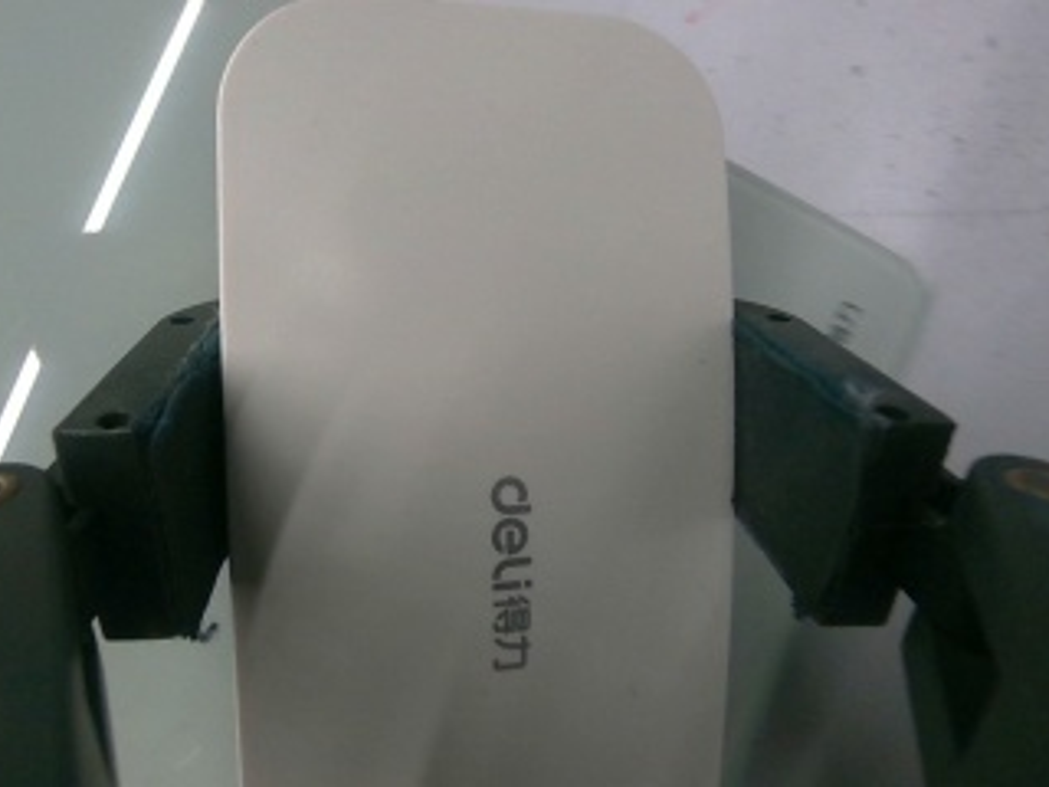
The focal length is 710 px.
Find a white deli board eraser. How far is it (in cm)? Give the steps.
Pixel: (476, 237)
Opposite edges: (227, 393), (732, 393)
Span in the image = 732 - 227 = 505 px
True span: about 6.1 cm
Distance = focal length * true span / span in the image = 710 * 6.1 / 505 = 8.6 cm
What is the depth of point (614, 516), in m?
0.088
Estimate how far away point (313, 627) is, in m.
0.085
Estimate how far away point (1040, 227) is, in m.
0.121
